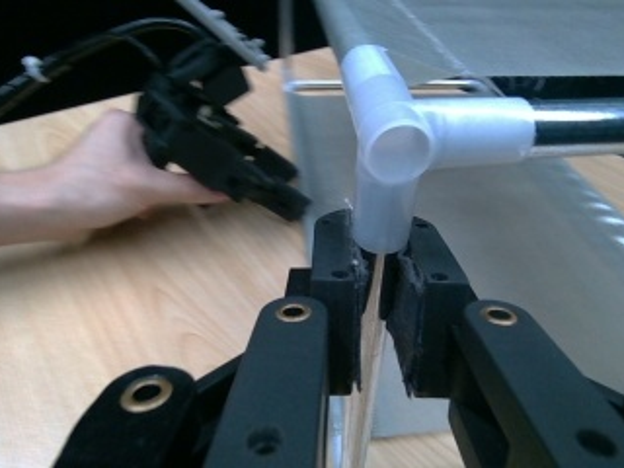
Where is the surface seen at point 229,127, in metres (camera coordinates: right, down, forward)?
(-0.062, -0.081, 0.326)

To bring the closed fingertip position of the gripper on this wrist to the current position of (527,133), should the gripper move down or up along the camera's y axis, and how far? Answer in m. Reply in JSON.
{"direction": "up", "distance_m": 0.027}

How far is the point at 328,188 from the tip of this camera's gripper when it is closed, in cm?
27.4

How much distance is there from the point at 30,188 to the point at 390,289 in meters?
0.274

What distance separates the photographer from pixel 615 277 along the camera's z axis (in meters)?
0.297

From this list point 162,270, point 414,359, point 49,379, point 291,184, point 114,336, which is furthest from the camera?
point 291,184

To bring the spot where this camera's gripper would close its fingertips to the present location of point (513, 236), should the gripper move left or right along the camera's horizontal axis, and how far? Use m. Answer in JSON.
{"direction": "right", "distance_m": 0.146}

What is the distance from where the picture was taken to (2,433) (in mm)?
220

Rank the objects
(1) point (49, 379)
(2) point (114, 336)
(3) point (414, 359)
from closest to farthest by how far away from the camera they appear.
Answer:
(3) point (414, 359)
(1) point (49, 379)
(2) point (114, 336)

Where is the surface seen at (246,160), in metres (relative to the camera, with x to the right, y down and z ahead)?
(-0.044, -0.050, 0.292)

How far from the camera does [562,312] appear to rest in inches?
10.71

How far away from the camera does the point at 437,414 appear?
224mm

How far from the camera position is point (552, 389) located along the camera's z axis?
0.053 meters

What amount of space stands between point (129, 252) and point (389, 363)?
0.669 feet

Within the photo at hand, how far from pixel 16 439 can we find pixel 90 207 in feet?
0.456

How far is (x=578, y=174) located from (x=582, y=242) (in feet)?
0.371

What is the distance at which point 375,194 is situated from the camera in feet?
0.262

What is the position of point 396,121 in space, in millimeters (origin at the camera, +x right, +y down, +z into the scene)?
(14, -19, 70)

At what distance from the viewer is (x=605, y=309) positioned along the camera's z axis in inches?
10.78

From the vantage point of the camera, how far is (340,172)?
1.318 ft

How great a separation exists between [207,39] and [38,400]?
0.742ft

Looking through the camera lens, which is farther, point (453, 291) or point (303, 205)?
point (303, 205)

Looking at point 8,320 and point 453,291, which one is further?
point 8,320

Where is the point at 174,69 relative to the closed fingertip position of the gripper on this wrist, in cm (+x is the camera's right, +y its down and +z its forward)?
(-10.0, -11.0, 15.3)

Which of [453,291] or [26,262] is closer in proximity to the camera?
[453,291]

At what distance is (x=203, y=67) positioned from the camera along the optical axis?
0.262 metres

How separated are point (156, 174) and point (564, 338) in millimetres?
288
